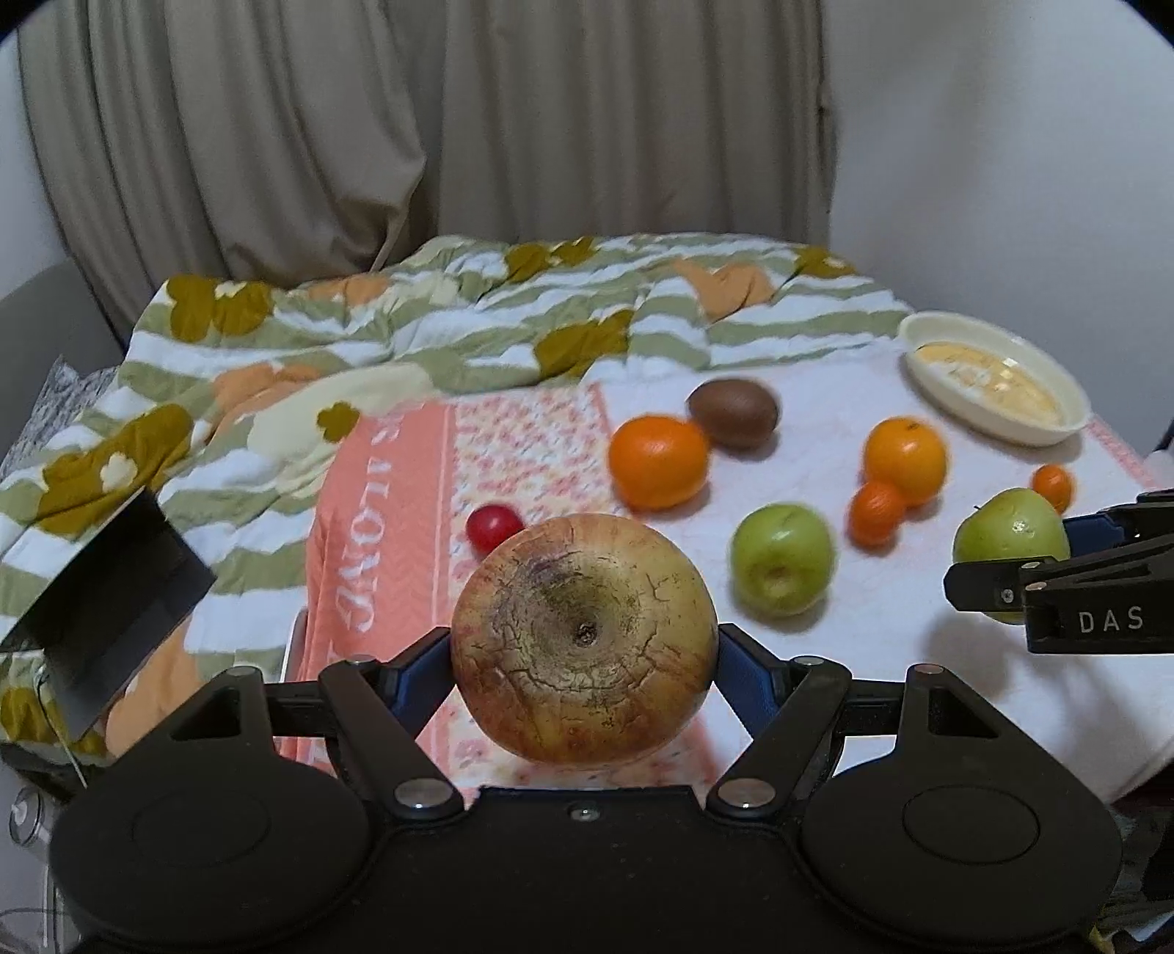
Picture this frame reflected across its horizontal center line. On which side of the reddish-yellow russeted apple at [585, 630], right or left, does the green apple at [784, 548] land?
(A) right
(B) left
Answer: A
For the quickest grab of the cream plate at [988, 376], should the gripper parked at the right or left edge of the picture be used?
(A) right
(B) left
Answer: A
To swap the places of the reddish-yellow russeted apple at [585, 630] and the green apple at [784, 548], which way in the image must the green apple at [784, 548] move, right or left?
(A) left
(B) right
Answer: A
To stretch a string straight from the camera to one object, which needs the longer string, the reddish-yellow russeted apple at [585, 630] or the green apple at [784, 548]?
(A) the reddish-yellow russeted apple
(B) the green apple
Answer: B
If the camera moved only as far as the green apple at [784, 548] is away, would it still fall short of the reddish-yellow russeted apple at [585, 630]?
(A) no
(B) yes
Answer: A
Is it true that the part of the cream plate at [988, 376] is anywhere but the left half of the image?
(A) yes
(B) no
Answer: A
